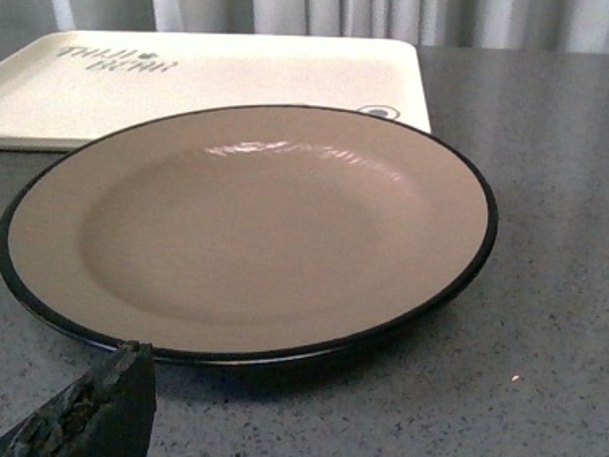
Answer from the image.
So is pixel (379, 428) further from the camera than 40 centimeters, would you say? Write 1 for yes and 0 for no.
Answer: 0
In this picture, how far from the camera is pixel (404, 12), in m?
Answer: 0.686 meters
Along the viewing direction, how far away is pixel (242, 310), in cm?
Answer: 30.7 centimeters
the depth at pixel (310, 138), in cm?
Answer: 38.5 centimeters
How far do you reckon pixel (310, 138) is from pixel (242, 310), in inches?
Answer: 4.9 inches
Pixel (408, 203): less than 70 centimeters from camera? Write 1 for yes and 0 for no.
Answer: 1
